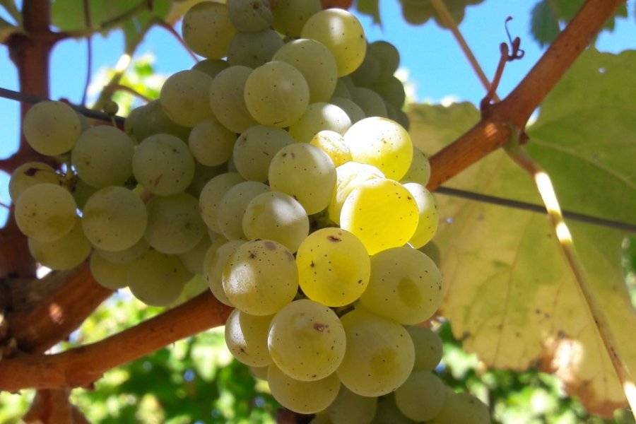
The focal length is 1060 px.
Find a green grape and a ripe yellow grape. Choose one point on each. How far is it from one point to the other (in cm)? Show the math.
Green grape: at (374, 354), depth ≈ 19.8 cm
Ripe yellow grape: at (380, 214), depth ≈ 20.3 cm
Gap in the image plane ≈ 2.6 cm
Depth gap = 20.3 − 19.8 = 0.5 cm
Total distance = √(gap in the image plane² + depth gap²) = √(2.6² + 0.5²) = 2.6 cm
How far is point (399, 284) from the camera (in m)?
0.201
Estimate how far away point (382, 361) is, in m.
0.199
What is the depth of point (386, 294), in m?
0.202
